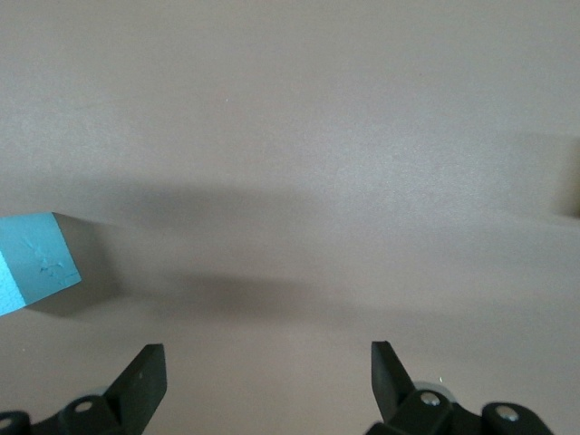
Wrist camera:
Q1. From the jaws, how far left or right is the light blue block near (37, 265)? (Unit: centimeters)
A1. 16.3 centimeters to the left

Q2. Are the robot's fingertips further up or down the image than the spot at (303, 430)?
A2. up

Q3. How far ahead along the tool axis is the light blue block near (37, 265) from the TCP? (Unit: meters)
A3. approximately 0.078 meters

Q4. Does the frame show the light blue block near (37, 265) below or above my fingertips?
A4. above

